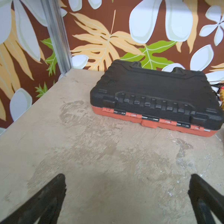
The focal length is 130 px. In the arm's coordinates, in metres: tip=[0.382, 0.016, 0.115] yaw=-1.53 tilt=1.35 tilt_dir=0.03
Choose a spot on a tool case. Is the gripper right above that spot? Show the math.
Tool case: pixel (156, 99)
Going straight down, the gripper lands at: (122, 221)
Offset right in the picture: about 0.063 m
Offset up in the picture: about 0.163 m
Picture right, in the arm's axes = (cos(yaw), sin(yaw)) = (cos(-1.53), sin(-1.53)) = (0.041, -0.999)
Picture up, in the arm's axes = (-sin(yaw), cos(yaw)) = (0.999, 0.041)
Move = offset right * picture right + offset up * picture up = 0.063 * (0.041, -0.999) + 0.163 * (0.999, 0.041) = (0.165, -0.056) m
Target = tip + move = (0.382, 0.016) + (0.165, -0.056) = (0.547, -0.040) m
Length of the move = sqrt(0.165^2 + (-0.056)^2) = 0.174 m
Lined up (within 0.02 m)? 0.174 >= 0.02, so no
